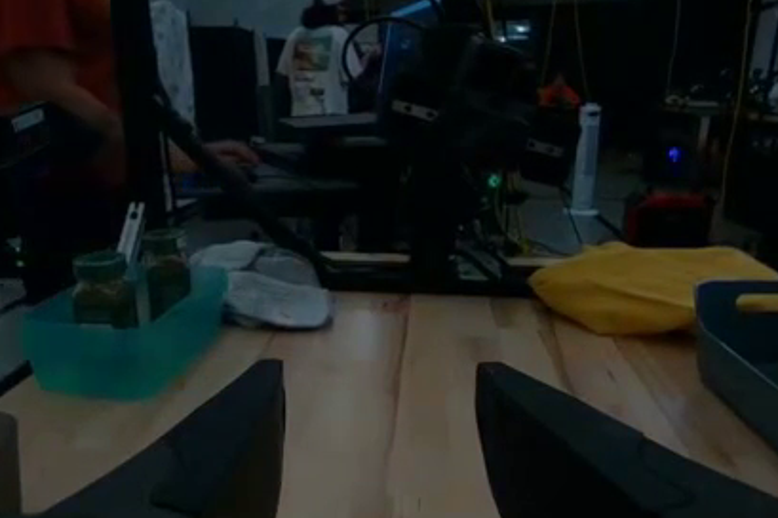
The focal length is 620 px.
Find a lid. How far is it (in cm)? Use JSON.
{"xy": [101, 267], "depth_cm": 51.8}
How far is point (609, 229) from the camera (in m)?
4.32
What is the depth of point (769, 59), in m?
3.66
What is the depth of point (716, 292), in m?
0.53
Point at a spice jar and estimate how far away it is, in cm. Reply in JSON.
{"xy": [164, 244], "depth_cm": 60.0}
